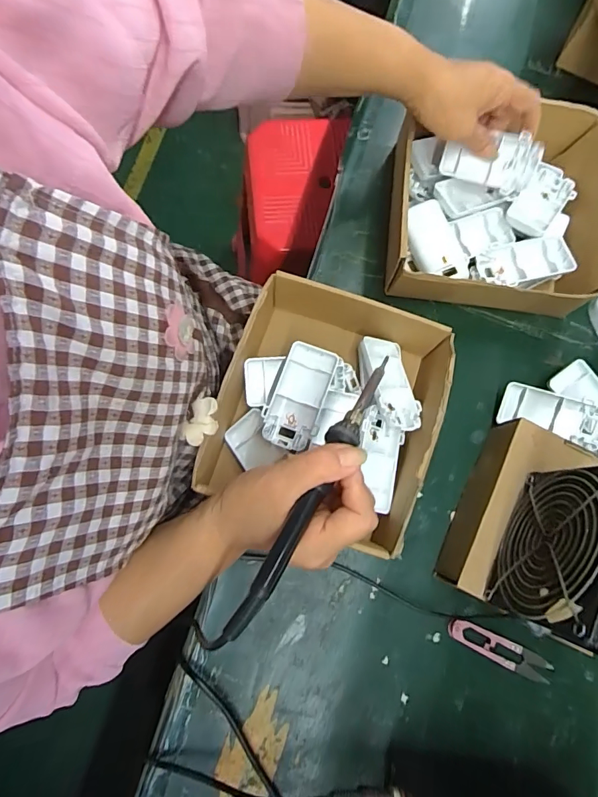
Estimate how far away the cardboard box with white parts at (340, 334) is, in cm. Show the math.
Opposite edges: (439, 323), (358, 551)
Actual span across the view ≈ 22.8 cm
Span in pixels = √((439 - 358)² + (551 - 323)²) = 242 px
Focal length ≈ 440 px
Depth = focal length × actual span / span in pixels = 440 × 22.8 / 242 = 41.5 cm
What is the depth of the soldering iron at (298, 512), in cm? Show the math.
Opposite edges: (387, 363), (197, 637)
Actual span across the view ≈ 21.3 cm
Span in pixels = √((387 - 197)² + (637 - 363)²) = 333 px
Depth = focal length × actual span / span in pixels = 440 × 21.3 / 333 = 28.1 cm
